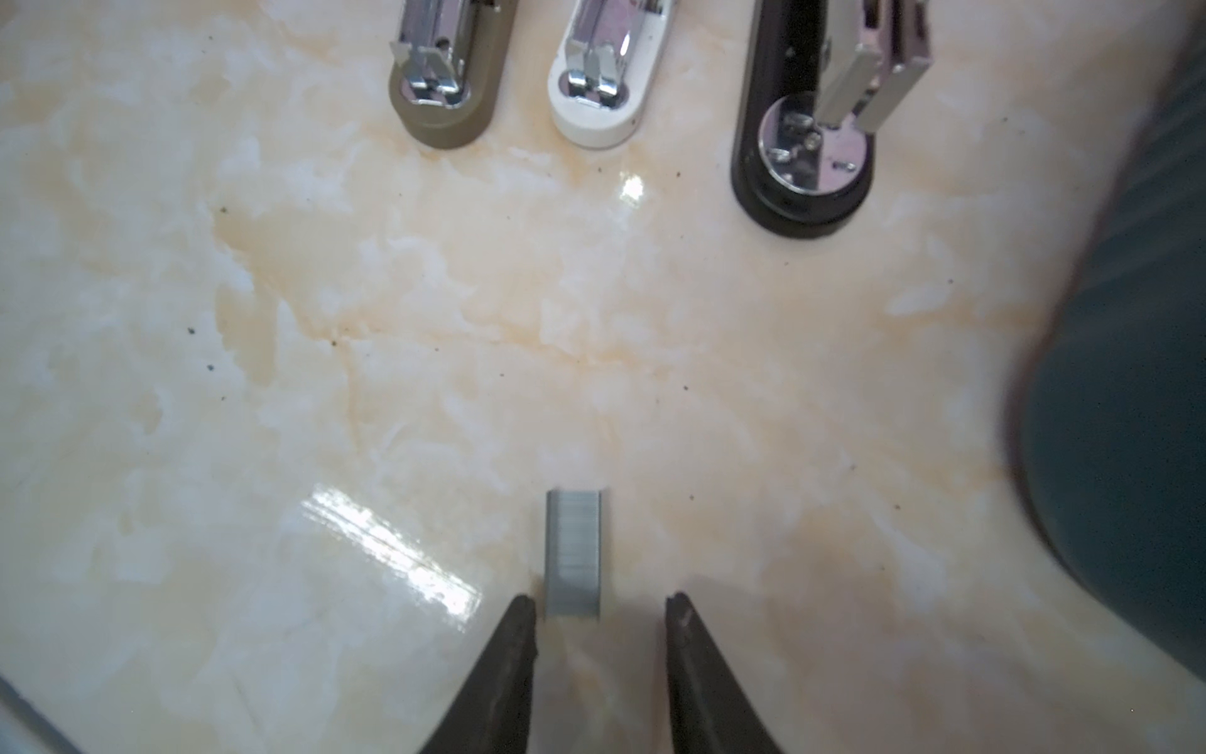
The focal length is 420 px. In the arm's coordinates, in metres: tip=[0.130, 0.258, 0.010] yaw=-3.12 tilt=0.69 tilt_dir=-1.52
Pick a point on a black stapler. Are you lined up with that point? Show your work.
Black stapler: pixel (802, 163)
Where the gripper would land if lowered straight down: (595, 613)
Gap right in the image ≈ 0.054 m
Gap up in the image ≈ 0.104 m
Image right, in the arm's axes = (cos(yaw), sin(yaw)) = (cos(-3.12), sin(-3.12)) = (-1.000, -0.022)
Image up, in the arm's axes = (-sin(yaw), cos(yaw)) = (0.022, -1.000)
Move = gap right × image right + gap up × image up = 0.054 × (-1.000, -0.022) + 0.104 × (0.022, -1.000) = (-0.052, -0.105) m
New position = tip + move = (0.130, 0.258) + (-0.052, -0.105) = (0.078, 0.153) m
Distance to move = √((-0.052)² + (-0.105)²) = 0.117 m
Lined up (within 0.02 m)? 0.117 ≥ 0.02, so no
